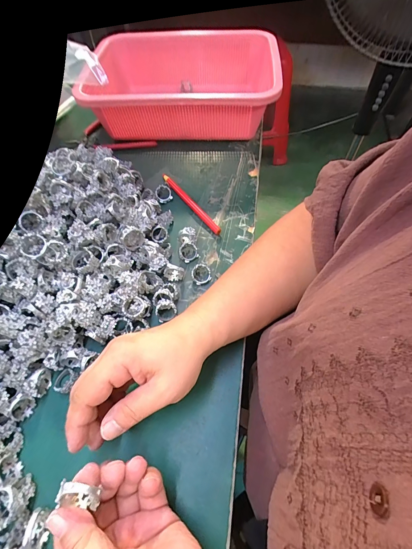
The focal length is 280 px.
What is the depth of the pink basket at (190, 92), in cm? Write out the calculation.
Edges: (72, 89), (282, 86)
Real size across the view ≈ 35.4 cm
Size in the image = √((282 − 72)² + (89 − 86)²) = 210 px
Depth = focal length × real size ÷ size in the image = 280 × 35.4 ÷ 210 = 47.2 cm
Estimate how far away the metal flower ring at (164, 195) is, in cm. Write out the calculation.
Edges: (160, 184), (167, 203)
Real size across the view ≈ 2.8 cm
Size in the image = √((167 − 160)² + (203 − 184)²) = 20 px
Depth = focal length × real size ÷ size in the image = 280 × 2.8 ÷ 20 = 39.2 cm
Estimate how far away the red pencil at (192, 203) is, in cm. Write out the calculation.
Edges: (162, 174), (219, 233)
Real size across the view ≈ 11.6 cm
Size in the image = √((219 − 162)² + (233 − 174)²) = 82 px
Depth = focal length × real size ÷ size in the image = 280 × 11.6 ÷ 82 = 39.6 cm
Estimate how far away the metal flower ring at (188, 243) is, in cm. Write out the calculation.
Edges: (186, 227), (189, 263)
Real size across the view ≈ 4.5 cm
Size in the image = √((189 − 186)² + (263 − 227)²) = 36 px
Depth = focal length × real size ÷ size in the image = 280 × 4.5 ÷ 36 = 35.0 cm
